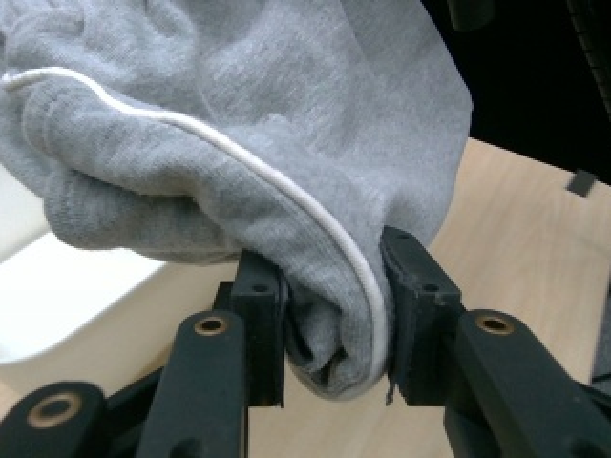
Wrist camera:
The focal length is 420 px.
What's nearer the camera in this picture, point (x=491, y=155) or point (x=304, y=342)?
point (x=304, y=342)
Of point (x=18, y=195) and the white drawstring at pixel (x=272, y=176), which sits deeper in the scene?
point (x=18, y=195)
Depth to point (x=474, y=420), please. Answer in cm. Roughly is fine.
7
